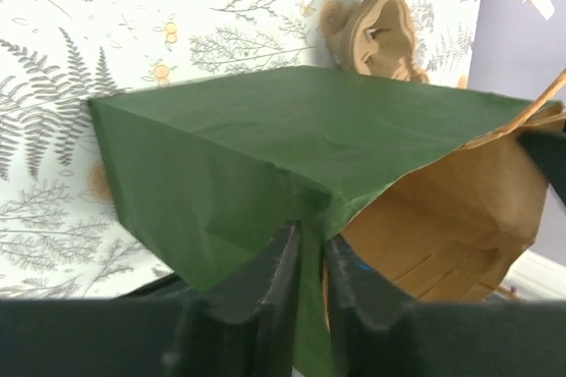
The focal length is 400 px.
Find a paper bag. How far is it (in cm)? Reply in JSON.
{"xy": [217, 161], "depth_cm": 19.1}
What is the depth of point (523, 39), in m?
0.692
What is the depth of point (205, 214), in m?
0.214
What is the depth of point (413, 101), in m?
0.267
